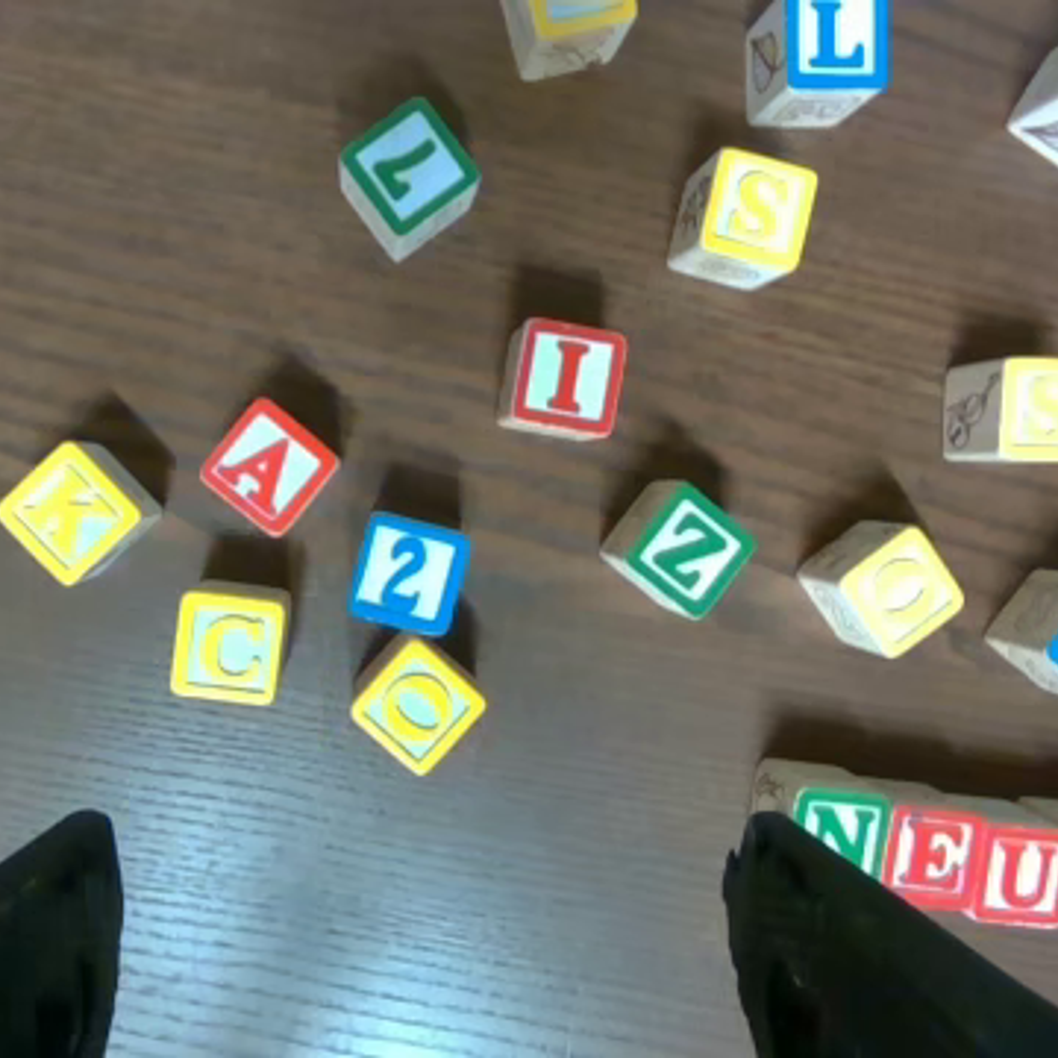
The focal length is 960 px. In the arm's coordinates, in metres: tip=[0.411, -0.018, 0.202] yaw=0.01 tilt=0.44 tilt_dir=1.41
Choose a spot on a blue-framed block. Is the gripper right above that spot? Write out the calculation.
Blue-framed block: pixel (395, 612)
Going straight down, the gripper lands at: (363, 621)
Error right in the image ≈ 0.008 m
Error up in the image ≈ 0.006 m
Image right, in the arm's axes = (cos(yaw), sin(yaw)) = (cos(0.01), sin(0.01)) = (1.000, 0.010)
Image up, in the arm's axes = (-sin(yaw), cos(yaw)) = (-0.010, 1.000)
Move = error right × image right + error up × image up = 0.008 × (1.000, 0.010) + 0.006 × (-0.010, 1.000) = (0.008, 0.006) m
Goal = tip + move = (0.411, -0.018) + (0.008, 0.006) = (0.419, -0.012) m
Length of the move = √(0.008² + 0.006²) = 0.010 m
Lined up (within 0.02 m)? 0.010 < 0.02, so yes
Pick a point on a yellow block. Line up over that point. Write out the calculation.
Yellow block: pixel (421, 703)
Going straight down, the gripper lands at: (363, 621)
Error right in the image ≈ 0.016 m
Error up in the image ≈ -0.020 m
Image right, in the arm's axes = (cos(yaw), sin(yaw)) = (cos(0.01), sin(0.01)) = (1.000, 0.010)
Image up, in the arm's axes = (-sin(yaw), cos(yaw)) = (-0.010, 1.000)
Move = error right × image right + error up × image up = 0.016 × (1.000, 0.010) + (-0.020) × (-0.010, 1.000) = (0.016, -0.020) m
Goal = tip + move = (0.411, -0.018) + (0.016, -0.020) = (0.427, -0.038) m
Length of the move = √(0.016² + (-0.020)²) = 0.026 m
Lined up to begin with (within 0.02 m)? 0.026 ≥ 0.02, so no
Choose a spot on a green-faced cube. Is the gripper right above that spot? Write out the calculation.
Green-faced cube: pixel (407, 171)
Going straight down, the gripper lands at: (363, 621)
Error right in the image ≈ 0.010 m
Error up in the image ≈ 0.130 m
Image right, in the arm's axes = (cos(yaw), sin(yaw)) = (cos(0.01), sin(0.01)) = (1.000, 0.010)
Image up, in the arm's axes = (-sin(yaw), cos(yaw)) = (-0.010, 1.000)
Move = error right × image right + error up × image up = 0.010 × (1.000, 0.010) + 0.130 × (-0.010, 1.000) = (0.009, 0.130) m
Goal = tip + move = (0.411, -0.018) + (0.009, 0.130) = (0.420, 0.112) m
Length of the move = √(0.009² + 0.130²) = 0.130 m
Lined up (within 0.02 m)? 0.130 ≥ 0.02, so no
